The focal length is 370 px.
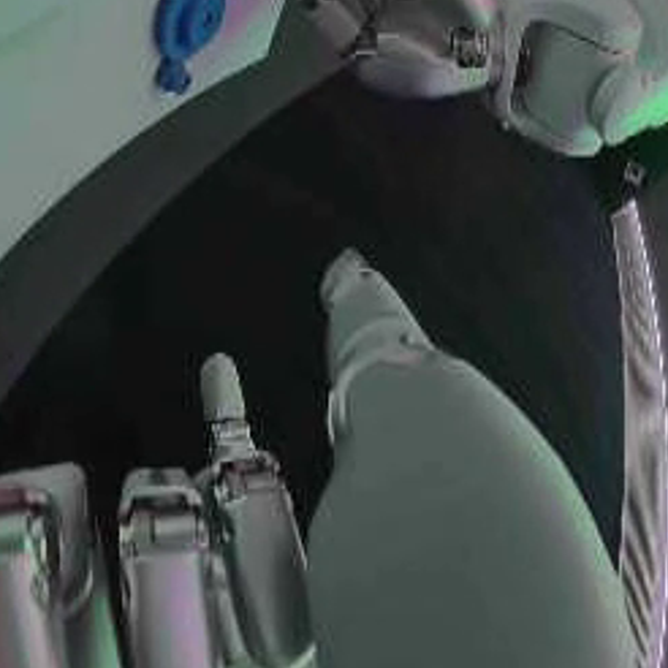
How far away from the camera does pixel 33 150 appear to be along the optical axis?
16.4 centimetres

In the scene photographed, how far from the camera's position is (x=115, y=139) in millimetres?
233

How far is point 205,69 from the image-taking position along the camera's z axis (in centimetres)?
28.4

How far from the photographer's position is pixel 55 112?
0.166m

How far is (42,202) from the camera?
0.193 meters

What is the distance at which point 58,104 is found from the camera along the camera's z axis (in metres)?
0.164

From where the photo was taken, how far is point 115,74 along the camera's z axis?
195 millimetres
